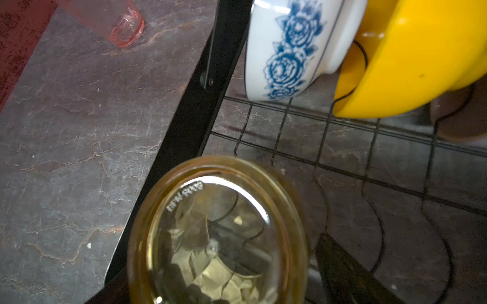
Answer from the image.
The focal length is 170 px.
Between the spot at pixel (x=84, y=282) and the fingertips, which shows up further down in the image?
the spot at pixel (x=84, y=282)

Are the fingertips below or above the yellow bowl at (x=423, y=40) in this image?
below

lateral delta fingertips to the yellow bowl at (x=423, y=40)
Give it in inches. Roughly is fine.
right: 3 inches

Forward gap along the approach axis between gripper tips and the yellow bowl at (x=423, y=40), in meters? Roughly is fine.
0.02 meters

